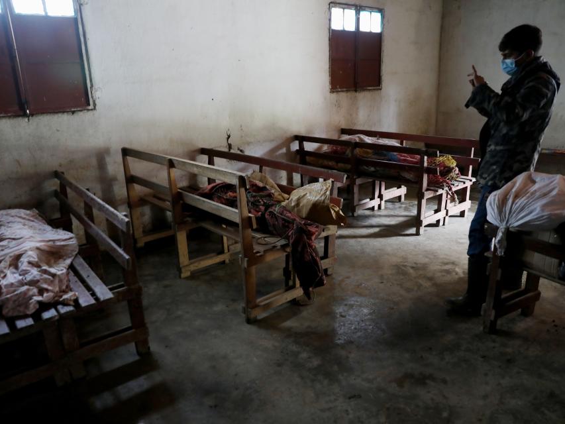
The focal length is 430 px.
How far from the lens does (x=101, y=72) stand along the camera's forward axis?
165 inches

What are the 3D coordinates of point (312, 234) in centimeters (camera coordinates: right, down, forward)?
(22, 16, 311)

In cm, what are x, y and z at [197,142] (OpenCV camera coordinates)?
(-99, -80, 499)

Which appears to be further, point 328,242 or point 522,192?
point 328,242

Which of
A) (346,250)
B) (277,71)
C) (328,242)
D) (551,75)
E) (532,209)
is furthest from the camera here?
(277,71)

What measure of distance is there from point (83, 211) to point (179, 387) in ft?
8.08

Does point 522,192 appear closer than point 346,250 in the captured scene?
Yes

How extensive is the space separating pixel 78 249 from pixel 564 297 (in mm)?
3784

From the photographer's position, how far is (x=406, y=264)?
4122mm

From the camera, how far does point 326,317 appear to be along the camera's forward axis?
323 cm

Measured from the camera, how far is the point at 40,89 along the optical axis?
389 centimetres

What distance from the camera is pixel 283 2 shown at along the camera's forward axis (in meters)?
5.38

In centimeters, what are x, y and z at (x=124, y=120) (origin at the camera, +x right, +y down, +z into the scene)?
(-162, -94, 442)

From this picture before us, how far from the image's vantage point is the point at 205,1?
15.4 feet

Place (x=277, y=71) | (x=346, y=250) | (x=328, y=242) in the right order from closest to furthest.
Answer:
1. (x=328, y=242)
2. (x=346, y=250)
3. (x=277, y=71)

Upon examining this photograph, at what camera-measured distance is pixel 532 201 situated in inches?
94.1

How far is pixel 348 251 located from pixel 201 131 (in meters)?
2.17

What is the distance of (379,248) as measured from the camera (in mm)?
4516

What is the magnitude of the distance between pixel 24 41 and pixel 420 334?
158 inches

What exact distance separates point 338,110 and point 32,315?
5.04 metres

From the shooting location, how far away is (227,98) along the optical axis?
202 inches

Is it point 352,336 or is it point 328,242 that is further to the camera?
point 328,242

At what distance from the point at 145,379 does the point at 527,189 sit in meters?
2.50
